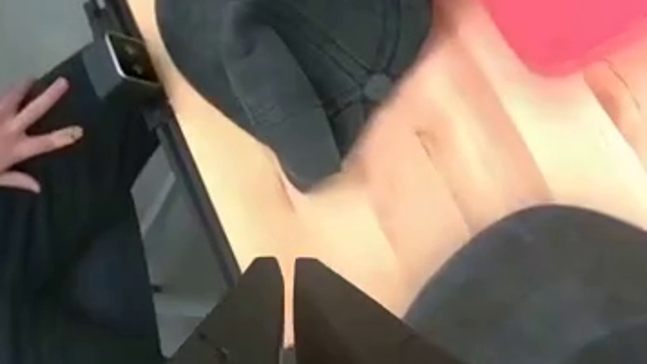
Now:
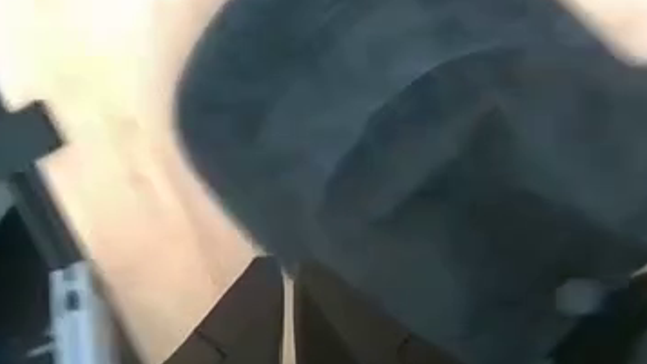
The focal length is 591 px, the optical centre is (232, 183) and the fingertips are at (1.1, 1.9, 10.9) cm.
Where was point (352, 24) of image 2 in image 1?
[525, 301]
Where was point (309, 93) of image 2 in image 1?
[494, 352]
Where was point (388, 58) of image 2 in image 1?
[558, 328]
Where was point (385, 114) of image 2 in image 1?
out of view
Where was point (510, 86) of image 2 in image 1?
out of view
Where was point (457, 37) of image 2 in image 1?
[621, 311]
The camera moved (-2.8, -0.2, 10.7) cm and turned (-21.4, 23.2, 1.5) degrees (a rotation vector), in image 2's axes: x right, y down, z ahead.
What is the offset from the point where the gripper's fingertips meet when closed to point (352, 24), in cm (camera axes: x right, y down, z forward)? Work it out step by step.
Same point in image 1: (525, 301)
Lens distortion: small
With the camera's turn undone = (525, 301) rotated by (21.4, -23.2, -1.5) degrees = (262, 70)
Shift in x = 262 - 352 = -90 px
Pixels from centre = 262 - 232 = 30 px
Depth = (focal length · move right - pixels from centre · move ahead) / shift = (591 · (-2.8) - 30 · 10.7) / (-90) = (-1654.8 - 321) / (-90) = -1975.8 / (-90) = 22.0 cm
Right of the camera = (x - centre x) · depth / focal length = (352 - 232) · 22.0 / 591 = 4.5 cm
Down from the camera = (y - centre y) · depth / focal length = (24 - 183) · 22.0 / 591 = -5.9 cm
From the fingertips = (right, down, depth) - fingertips = (4.5, -5.9, 22.0) - (1.1, 1.9, 10.9) = (3.4, -7.8, 11.1) cm
Would the fingertips close on that exact spot? no
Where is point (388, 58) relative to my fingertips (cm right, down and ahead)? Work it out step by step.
Same point in image 1: (558, 328)
Lens distortion: small
With the camera's turn undone = (558, 328) rotated by (21.4, -23.2, -1.5) degrees = (286, 93)
Shift in x = 286 - 388 = -102 px
Pixels from centre = 286 - 232 = 54 px
Depth = (focal length · move right - pixels from centre · move ahead) / shift = (591 · (-2.8) - 54 · 10.7) / (-102) = (-1654.8 - 577.8) / (-102) = -2232.6 / (-102) = 21.9 cm
Right of the camera = (x - centre x) · depth / focal length = (388 - 232) · 21.9 / 591 = 5.8 cm
Down from the camera = (y - centre y) · depth / focal length = (58 - 183) · 21.9 / 591 = -4.6 cm
From the fingertips = (right, down, depth) - fingertips = (5.8, -4.6, 21.9) - (1.1, 1.9, 10.9) = (4.7, -6.5, 11.0) cm
Would the fingertips close on that exact spot? no
